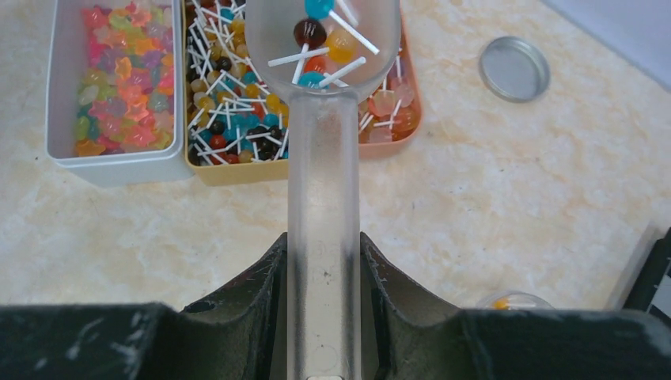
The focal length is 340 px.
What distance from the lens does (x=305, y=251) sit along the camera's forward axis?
11.2 cm

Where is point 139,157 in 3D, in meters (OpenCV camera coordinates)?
(-0.157, -0.028, 0.271)

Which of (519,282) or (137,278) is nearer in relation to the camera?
(137,278)

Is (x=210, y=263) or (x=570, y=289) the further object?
(x=570, y=289)

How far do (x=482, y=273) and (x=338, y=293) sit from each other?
0.898 feet

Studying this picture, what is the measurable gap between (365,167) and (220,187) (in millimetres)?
145

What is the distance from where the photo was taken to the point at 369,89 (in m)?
0.12

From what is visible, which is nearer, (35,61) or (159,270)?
(159,270)

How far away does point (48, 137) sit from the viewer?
263mm

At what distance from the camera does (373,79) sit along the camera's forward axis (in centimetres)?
12.2

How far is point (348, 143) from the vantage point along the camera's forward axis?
0.386ft

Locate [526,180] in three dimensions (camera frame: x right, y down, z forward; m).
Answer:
(0.209, -0.013, 0.373)

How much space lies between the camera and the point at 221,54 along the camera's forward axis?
341 mm

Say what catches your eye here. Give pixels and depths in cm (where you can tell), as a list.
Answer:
- candies (119, 79): 32.7 cm
- round metal lid (515, 69): 40.9 cm
- gold tin (238, 169): 29.8 cm
- small clear jar (506, 301)

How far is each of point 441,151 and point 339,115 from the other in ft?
0.91

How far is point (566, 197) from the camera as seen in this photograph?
1.222 feet

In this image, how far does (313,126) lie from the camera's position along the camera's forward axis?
0.383ft

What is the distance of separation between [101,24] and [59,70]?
8.0cm
